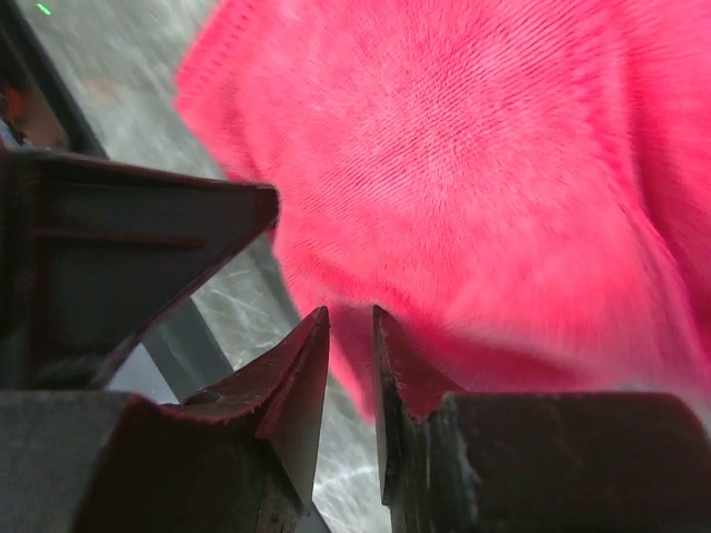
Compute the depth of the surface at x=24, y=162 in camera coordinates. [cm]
That's 12 centimeters.
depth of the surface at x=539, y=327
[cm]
The surface at x=539, y=327 sits about 12 centimeters away.
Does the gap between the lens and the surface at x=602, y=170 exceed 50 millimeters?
Yes
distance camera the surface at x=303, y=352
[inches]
About 4 inches.
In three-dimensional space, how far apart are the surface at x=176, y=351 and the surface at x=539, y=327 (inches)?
I get 11 inches.
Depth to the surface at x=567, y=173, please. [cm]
I'd say 10 centimeters.
